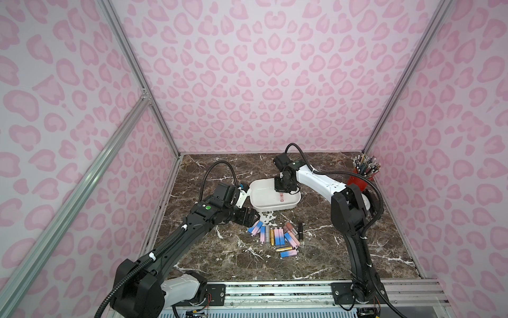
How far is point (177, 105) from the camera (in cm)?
103.0
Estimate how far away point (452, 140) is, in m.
0.721
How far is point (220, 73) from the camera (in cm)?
91.7
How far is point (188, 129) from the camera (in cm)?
114.9
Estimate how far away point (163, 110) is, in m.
1.049
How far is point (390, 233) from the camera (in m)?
0.907
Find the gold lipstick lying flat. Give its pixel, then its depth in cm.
(286, 248), 85.3 cm
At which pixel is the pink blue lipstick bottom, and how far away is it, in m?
(292, 252), 0.840 m
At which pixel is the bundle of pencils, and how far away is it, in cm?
(367, 167), 92.3 cm
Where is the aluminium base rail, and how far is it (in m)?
(307, 297), 0.749 m
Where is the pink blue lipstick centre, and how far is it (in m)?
(279, 239), 0.876 m
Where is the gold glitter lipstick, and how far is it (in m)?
(272, 230), 0.909 m
